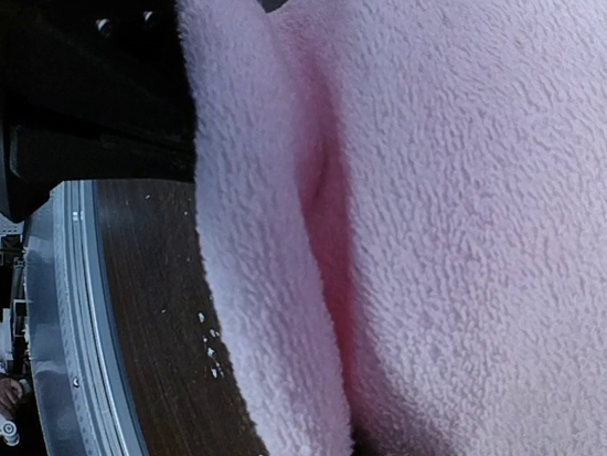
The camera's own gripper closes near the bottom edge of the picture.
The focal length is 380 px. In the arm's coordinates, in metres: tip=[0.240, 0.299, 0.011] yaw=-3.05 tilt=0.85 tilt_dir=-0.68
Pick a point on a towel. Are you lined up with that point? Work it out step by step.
Towel: at (429, 170)
Where the gripper would land if lowered vertically: (322, 441)
Offset right in the picture: about 0.036 m
Offset up in the picture: about 0.064 m
Picture right, in the arm's axes = (cos(yaw), sin(yaw)) = (cos(-3.05), sin(-3.05)) = (-0.996, -0.091)
Picture up, in the arm's axes = (-sin(yaw), cos(yaw)) = (0.091, -0.996)
Move = offset right * picture right + offset up * picture up = 0.036 * (-0.996, -0.091) + 0.064 * (0.091, -0.996) = (-0.030, -0.067) m
Goal = tip + move = (0.240, 0.299) + (-0.030, -0.067) = (0.210, 0.232) m
Distance to move = sqrt((-0.030)^2 + (-0.067)^2) = 0.073 m
Lined up (within 0.02 m)? 0.073 >= 0.02, so no
